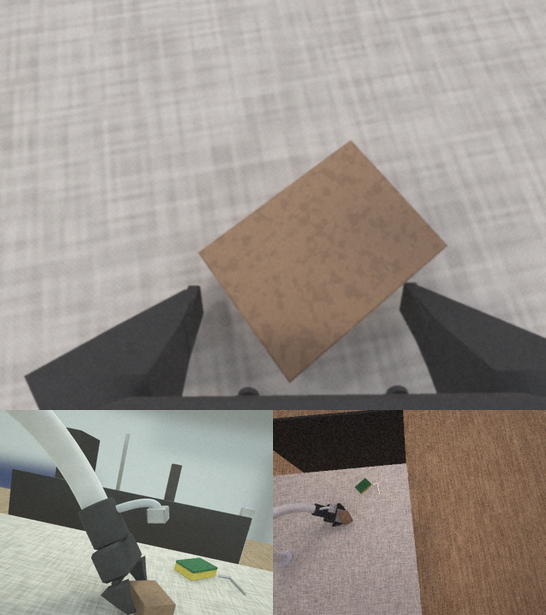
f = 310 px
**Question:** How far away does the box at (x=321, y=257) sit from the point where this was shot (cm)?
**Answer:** Approximately 11.0 cm.

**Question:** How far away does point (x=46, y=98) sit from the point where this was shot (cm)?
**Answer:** Approximately 16.8 cm.

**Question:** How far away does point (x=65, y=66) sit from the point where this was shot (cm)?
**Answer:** Approximately 17.3 cm.

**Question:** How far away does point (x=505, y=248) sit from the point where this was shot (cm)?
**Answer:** Approximately 14.7 cm.

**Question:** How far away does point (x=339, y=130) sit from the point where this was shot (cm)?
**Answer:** Approximately 16.3 cm.

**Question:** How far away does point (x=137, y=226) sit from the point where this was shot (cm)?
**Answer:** Approximately 14.9 cm.

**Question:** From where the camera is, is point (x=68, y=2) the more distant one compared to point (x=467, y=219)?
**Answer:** yes

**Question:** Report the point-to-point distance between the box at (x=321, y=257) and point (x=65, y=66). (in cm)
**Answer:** About 17.6 cm, straight-line.

